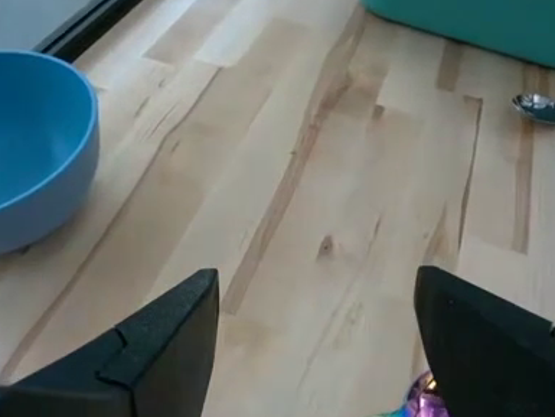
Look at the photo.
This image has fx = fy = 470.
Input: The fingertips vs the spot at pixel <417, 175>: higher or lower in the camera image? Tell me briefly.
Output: The fingertips are lower in the camera image.
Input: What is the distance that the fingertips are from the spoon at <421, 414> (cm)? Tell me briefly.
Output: Looks like 16.9 centimetres.
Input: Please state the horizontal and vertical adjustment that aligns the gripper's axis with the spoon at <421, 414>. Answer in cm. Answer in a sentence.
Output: The gripper should go 6.4 centimetres right and 12.7 centimetres down.
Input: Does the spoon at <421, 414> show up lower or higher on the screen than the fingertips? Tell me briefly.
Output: In the camera image, the spoon at <421, 414> appears lower than the fingertips.
